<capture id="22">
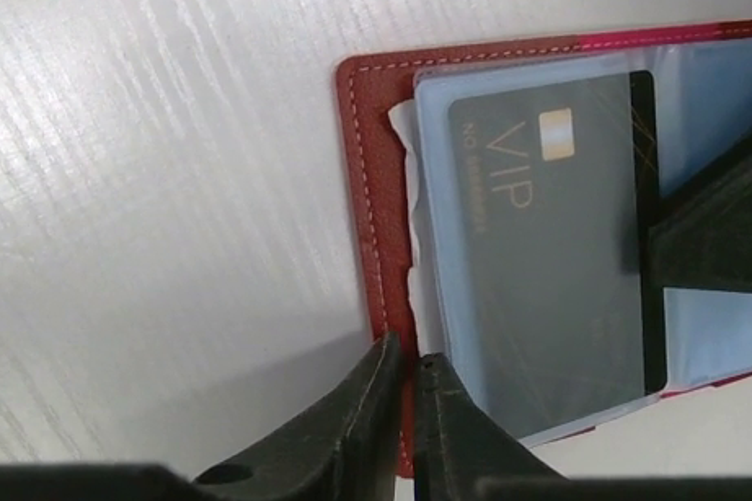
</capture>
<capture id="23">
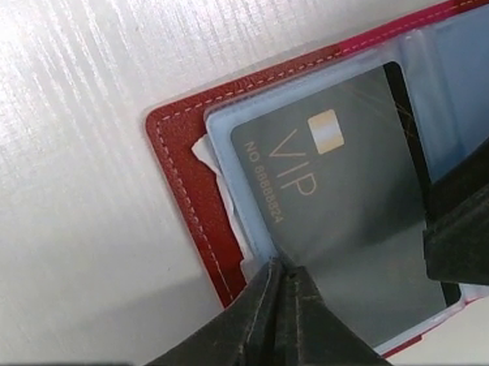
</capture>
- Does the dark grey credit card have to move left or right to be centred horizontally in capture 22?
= left
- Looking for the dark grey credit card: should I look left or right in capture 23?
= right
